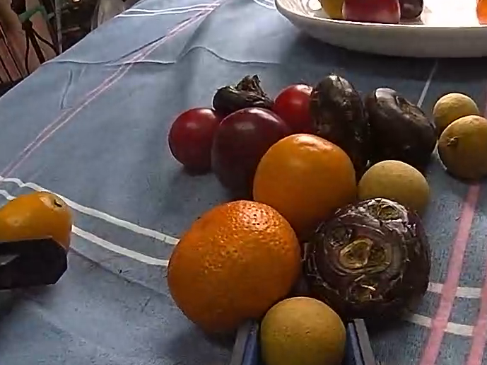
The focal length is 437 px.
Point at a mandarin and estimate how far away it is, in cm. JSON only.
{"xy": [235, 265], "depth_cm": 12.1}
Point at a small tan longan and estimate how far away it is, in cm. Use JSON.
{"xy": [302, 343], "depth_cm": 11.3}
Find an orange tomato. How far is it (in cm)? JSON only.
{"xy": [305, 176], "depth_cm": 14.9}
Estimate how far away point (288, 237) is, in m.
0.132
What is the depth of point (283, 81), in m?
0.276
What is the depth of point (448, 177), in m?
0.180
